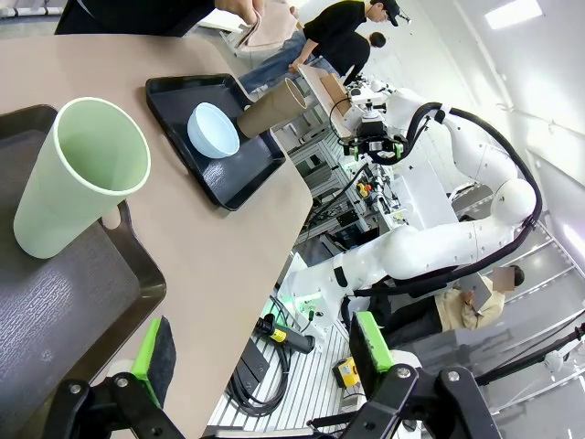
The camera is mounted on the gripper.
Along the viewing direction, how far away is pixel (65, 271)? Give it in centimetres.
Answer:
The camera is 29.8 cm from pixel (65, 271).
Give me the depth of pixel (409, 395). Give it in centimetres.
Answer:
Pixel (409, 395) sits about 8.6 cm away.
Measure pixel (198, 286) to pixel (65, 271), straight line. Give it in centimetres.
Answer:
Approximately 20.7 cm.
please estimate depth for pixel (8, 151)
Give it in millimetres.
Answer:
Its depth is about 277 mm.
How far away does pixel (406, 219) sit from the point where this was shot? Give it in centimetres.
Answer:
Looks like 246.8 cm.
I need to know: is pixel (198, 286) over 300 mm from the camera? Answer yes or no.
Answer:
yes
